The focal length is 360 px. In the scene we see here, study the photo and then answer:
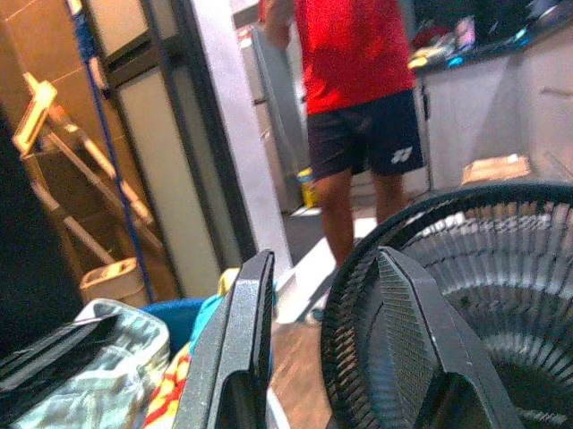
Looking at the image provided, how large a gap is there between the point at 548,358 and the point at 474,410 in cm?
26.7

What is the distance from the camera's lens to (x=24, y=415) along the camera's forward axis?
33.4 cm

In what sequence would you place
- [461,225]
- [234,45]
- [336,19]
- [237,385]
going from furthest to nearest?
[234,45] > [336,19] > [461,225] > [237,385]

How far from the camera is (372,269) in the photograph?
34.2cm

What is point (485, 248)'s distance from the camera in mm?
292

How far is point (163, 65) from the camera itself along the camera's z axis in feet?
3.513

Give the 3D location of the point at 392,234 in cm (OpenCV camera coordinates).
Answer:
(9.7, 2.2, 33.0)

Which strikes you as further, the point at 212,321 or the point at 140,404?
the point at 140,404

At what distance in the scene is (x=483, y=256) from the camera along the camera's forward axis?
11.52 inches

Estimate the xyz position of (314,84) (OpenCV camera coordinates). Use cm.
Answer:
(9.3, -40.3, 116.5)

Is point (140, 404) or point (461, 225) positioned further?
point (140, 404)

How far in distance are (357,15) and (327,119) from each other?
0.305 m

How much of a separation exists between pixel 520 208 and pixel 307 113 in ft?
3.263

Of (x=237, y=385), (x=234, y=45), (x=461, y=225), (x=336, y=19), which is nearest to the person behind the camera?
(x=237, y=385)

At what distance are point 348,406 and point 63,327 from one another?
1.080ft

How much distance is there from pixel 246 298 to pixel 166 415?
0.356 meters

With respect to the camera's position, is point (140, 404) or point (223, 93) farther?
point (223, 93)

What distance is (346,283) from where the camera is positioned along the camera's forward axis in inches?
14.00

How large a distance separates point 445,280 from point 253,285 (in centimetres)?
26.4

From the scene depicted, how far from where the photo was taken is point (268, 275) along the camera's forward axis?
0.322ft

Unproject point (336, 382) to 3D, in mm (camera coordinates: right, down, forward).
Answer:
(51, 172, 363)

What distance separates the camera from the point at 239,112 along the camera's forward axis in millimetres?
1333

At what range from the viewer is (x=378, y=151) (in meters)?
1.162
